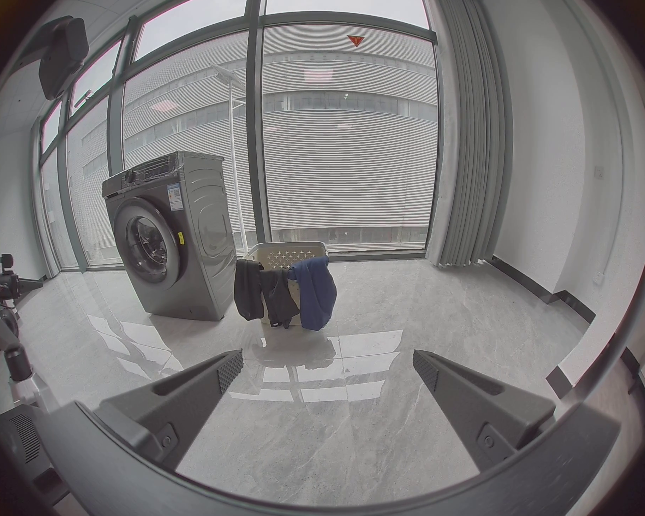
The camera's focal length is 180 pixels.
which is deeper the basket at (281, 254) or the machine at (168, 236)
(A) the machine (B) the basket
B

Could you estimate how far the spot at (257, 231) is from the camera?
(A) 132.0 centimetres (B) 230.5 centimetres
A

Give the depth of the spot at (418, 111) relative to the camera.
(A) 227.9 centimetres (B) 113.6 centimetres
B

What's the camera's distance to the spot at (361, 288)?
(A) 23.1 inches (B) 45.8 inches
B

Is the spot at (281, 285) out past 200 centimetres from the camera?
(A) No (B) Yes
A

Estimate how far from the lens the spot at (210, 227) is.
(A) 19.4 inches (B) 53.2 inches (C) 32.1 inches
C

